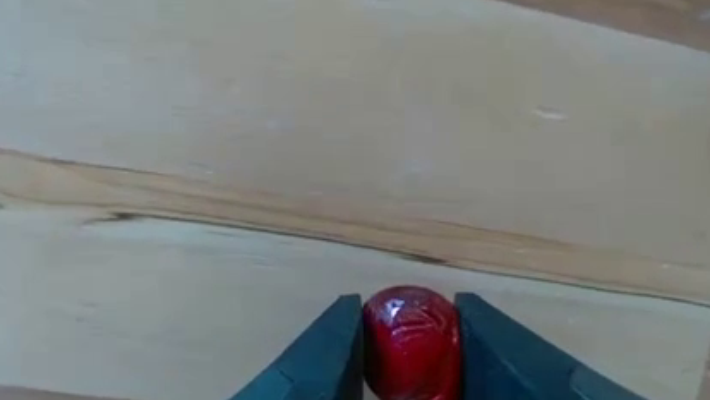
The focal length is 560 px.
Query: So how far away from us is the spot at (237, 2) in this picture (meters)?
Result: 0.106 meters
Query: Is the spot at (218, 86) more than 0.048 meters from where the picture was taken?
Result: yes
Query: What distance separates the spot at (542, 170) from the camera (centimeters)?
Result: 11.7 centimeters
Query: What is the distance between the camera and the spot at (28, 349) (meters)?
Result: 0.106 meters
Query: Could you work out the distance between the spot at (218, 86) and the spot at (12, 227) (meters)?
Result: 0.047 meters
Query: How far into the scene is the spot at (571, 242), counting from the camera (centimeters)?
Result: 11.9 centimeters
